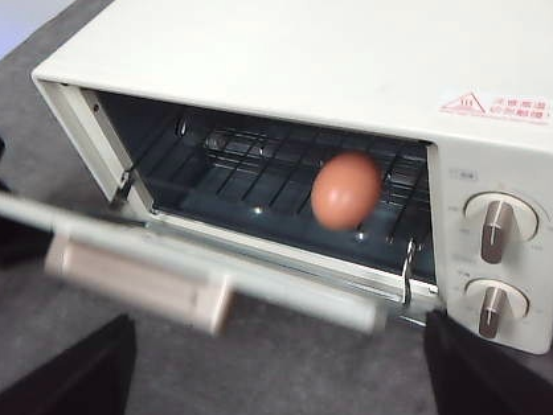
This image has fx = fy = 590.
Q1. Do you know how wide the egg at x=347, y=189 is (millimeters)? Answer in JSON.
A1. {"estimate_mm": 46}

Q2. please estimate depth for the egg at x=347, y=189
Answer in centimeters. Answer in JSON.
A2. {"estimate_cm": 39.0}

